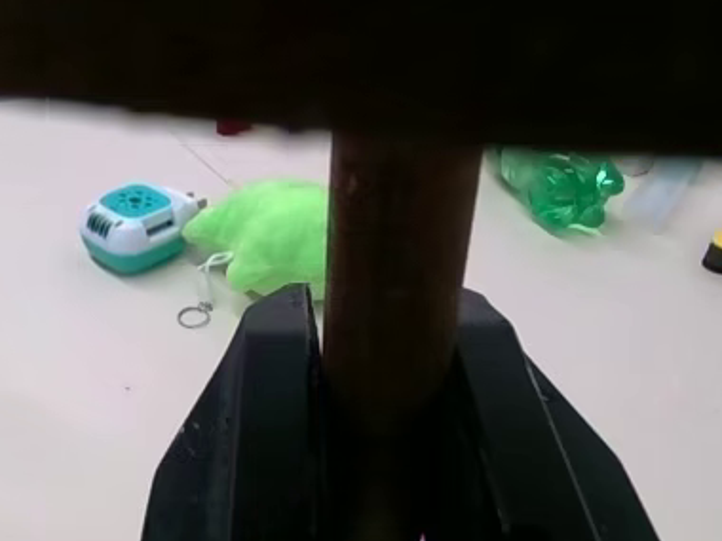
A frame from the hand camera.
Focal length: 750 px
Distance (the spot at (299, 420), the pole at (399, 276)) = 1.6 centimeters.
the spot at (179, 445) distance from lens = 6.7 centimeters.
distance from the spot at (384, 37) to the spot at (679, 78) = 1.8 centimeters.
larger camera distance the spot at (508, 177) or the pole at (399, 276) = The spot at (508, 177).
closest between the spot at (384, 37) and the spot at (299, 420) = The spot at (384, 37).
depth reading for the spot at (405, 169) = 6.0 centimeters.
